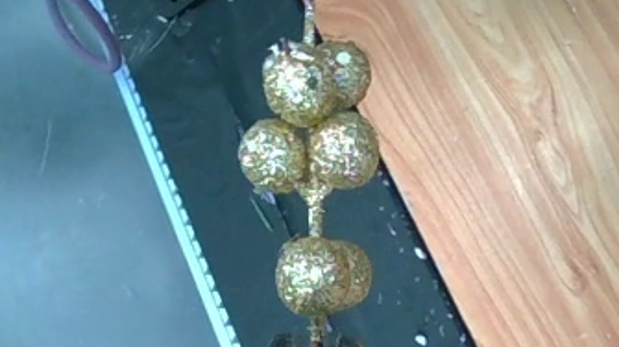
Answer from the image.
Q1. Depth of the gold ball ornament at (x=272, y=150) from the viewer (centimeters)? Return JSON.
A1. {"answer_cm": 14.4}

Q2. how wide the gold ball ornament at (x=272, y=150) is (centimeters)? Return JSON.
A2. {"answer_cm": 1.3}

